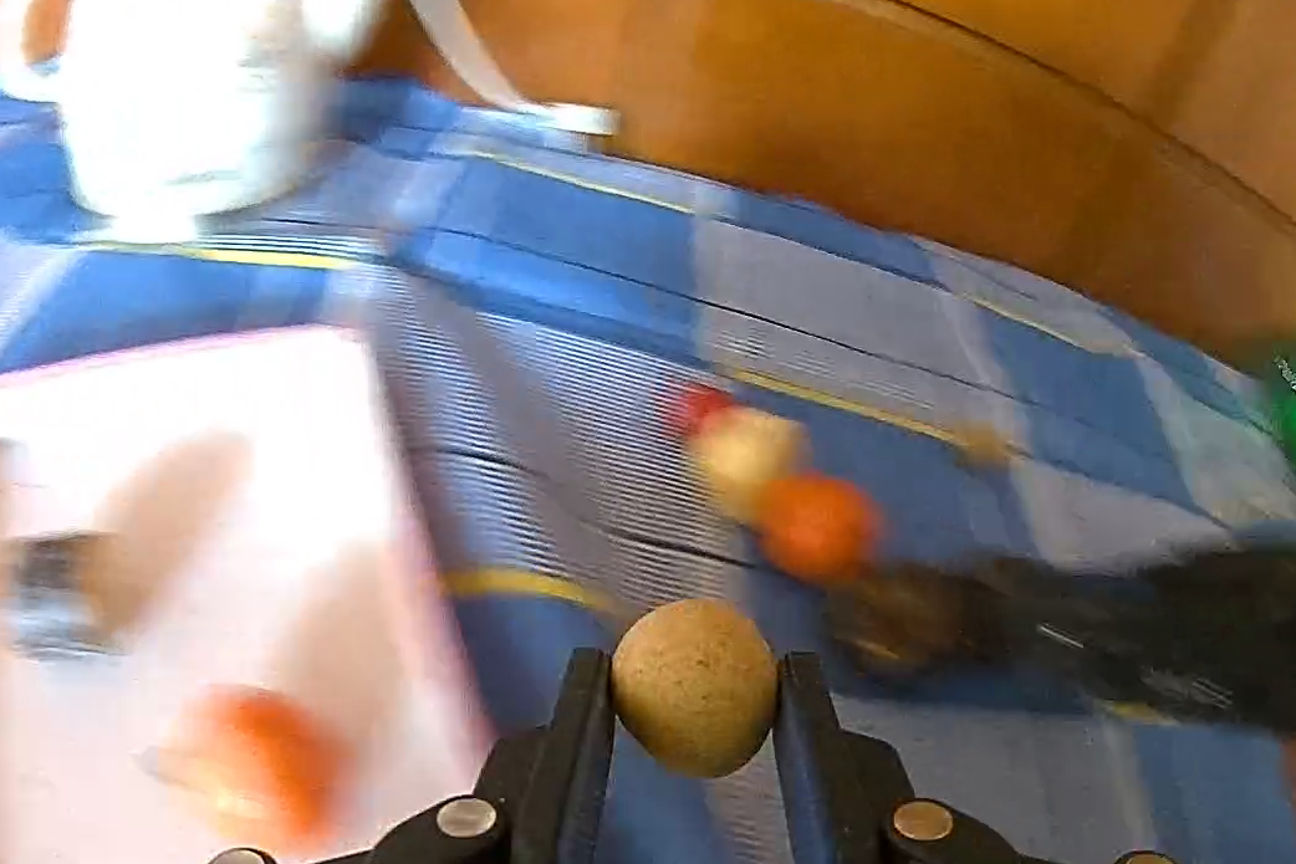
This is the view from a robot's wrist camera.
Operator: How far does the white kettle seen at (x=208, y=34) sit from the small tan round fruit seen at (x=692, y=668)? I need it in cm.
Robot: Somewhere around 35 centimetres.
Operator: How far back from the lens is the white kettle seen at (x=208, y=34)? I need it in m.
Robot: I'd estimate 0.25 metres.
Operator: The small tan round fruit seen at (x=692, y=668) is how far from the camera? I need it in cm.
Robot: The depth is 11 centimetres.
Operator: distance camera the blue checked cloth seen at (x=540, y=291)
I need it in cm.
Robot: I'd say 35 centimetres.
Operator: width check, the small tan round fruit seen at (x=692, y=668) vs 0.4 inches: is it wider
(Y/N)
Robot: Y
